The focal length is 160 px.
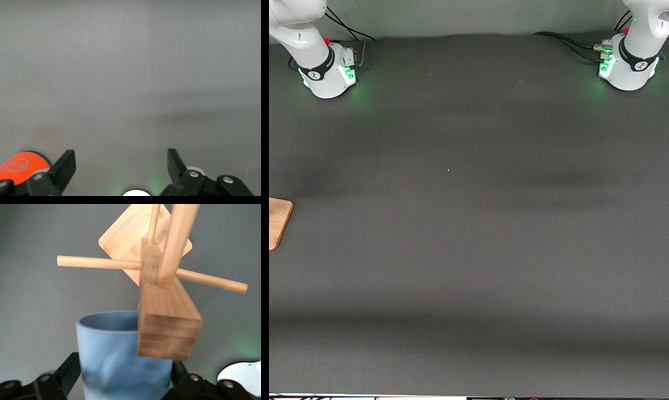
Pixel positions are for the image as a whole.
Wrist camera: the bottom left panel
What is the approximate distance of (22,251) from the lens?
39.9 cm

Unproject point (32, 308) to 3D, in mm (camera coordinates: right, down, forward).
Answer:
(-300, 17, 475)

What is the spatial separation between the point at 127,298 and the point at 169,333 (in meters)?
0.373

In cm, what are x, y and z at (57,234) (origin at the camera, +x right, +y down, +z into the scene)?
(-17.9, -16.3, 37.7)

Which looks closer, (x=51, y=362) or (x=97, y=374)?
(x=97, y=374)

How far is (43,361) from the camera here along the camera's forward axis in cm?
57.6

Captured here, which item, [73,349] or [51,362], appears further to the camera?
[51,362]

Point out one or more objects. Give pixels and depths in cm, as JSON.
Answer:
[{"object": "cup", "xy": [118, 359], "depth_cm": 10.3}]

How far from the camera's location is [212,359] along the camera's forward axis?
1.709 ft

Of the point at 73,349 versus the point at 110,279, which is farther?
the point at 73,349

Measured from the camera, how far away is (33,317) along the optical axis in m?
0.491

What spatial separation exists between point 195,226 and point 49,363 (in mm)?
636

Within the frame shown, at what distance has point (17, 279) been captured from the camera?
1.431 ft

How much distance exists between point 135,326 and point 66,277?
12.94 inches

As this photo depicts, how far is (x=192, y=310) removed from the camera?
0.234ft

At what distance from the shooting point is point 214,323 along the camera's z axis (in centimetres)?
45.9

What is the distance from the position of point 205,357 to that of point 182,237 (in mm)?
540

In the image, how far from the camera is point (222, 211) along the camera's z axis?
1.100 ft
